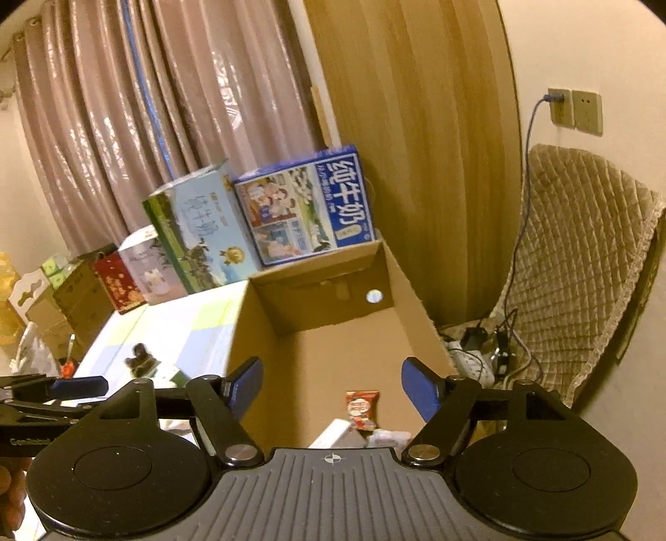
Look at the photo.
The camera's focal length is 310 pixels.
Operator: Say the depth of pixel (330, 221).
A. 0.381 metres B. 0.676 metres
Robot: B
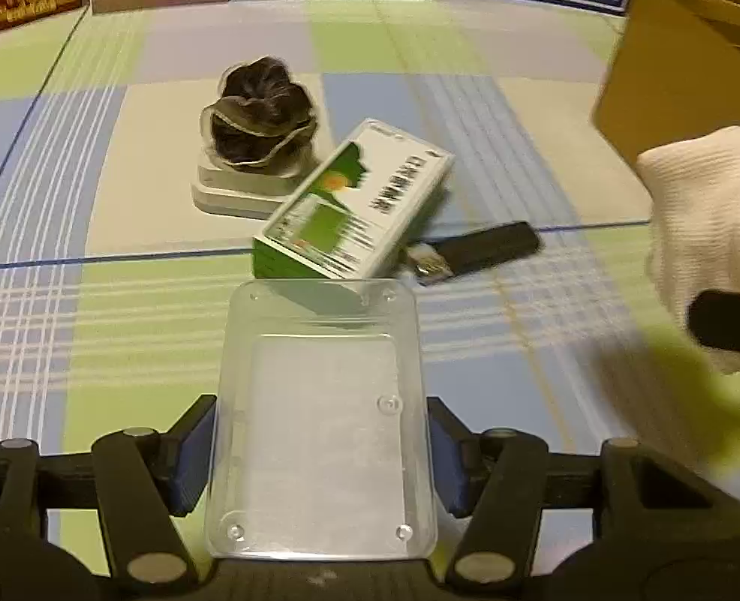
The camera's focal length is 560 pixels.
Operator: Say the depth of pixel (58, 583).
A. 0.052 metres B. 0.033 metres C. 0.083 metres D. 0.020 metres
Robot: A
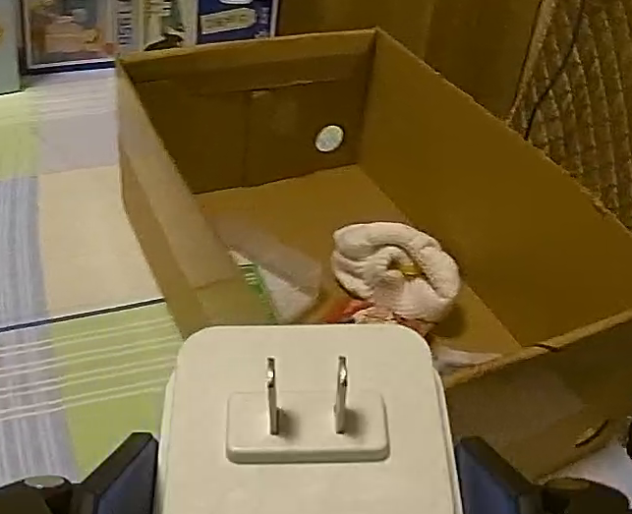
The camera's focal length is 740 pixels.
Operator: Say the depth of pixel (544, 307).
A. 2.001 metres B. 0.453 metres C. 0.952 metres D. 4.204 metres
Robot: B
